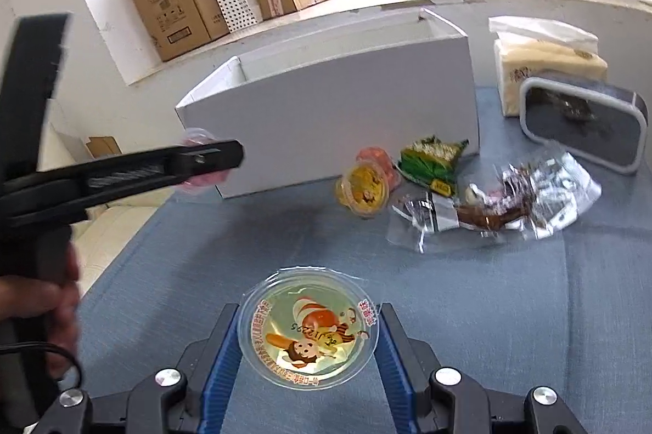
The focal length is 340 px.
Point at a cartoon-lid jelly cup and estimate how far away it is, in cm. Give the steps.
Position in the image: (309, 323)
Edges: (237, 328), (378, 328)
Size in the image = 378 - 237 = 141 px
Physical size ≈ 4.5 cm
Distance from the camera = focal length · physical size / size in the image = 340 · 4.5 / 141 = 10.9 cm
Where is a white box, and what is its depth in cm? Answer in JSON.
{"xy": [386, 80], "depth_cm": 26.4}
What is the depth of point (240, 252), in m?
0.300
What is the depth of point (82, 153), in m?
1.210
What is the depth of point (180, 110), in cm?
30.9
